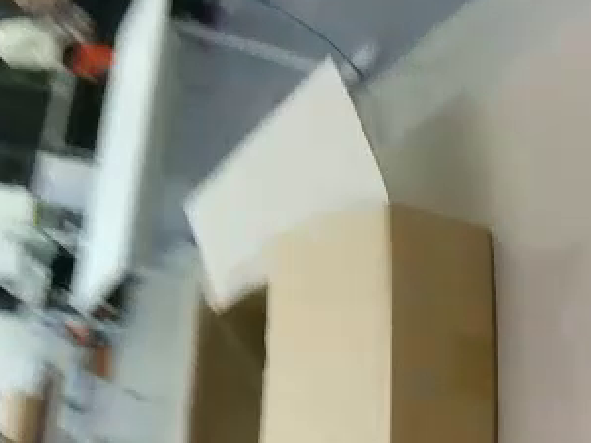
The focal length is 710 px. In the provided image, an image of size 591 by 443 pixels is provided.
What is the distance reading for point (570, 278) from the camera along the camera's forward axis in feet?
1.58

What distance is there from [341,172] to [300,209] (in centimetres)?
7.4

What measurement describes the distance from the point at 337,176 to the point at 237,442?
0.35 meters

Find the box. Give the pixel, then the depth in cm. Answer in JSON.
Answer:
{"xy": [373, 373], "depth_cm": 48.2}

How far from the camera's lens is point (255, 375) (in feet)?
2.63

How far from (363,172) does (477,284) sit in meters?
0.12

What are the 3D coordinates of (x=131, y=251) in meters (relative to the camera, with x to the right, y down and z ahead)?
(-0.427, 0.075, 1.826)

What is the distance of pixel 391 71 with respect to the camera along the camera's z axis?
91.89 inches

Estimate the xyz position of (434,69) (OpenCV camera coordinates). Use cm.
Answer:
(41.8, -45.5, 208.6)

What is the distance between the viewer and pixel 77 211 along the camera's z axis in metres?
4.59

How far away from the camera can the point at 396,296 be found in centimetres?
49.6

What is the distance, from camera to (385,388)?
471 mm

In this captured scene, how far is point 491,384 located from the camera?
0.52 meters

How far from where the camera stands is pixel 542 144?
1.768 ft

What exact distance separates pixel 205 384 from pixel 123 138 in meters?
1.49
